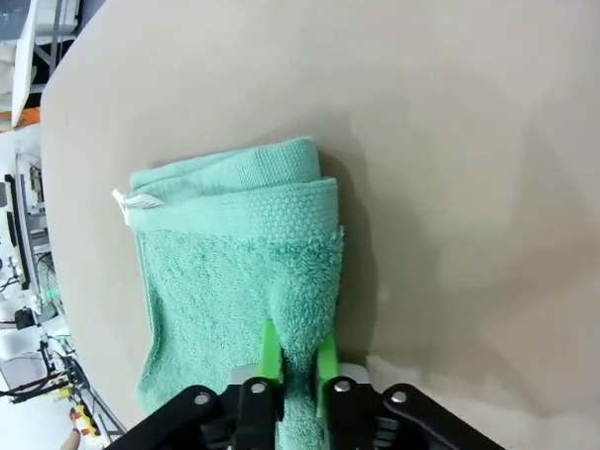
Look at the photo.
- Distance (the spot at (x=20, y=411), the spot at (x=185, y=73)) (cm): 336.6
- the spot at (x=514, y=324) z distance from camera (cm): 10.1
- the spot at (x=185, y=73) depth (from camera) (cm): 19.6
- the spot at (x=514, y=324) ↔ the spot at (x=2, y=215) distance (cm): 352.7
- proximity winner the spot at (x=527, y=396) vs the spot at (x=286, y=30): spot at (x=527, y=396)
- depth reading for the spot at (x=20, y=411) (cm): 204.1
- the spot at (x=140, y=449) depth (cm): 7.2
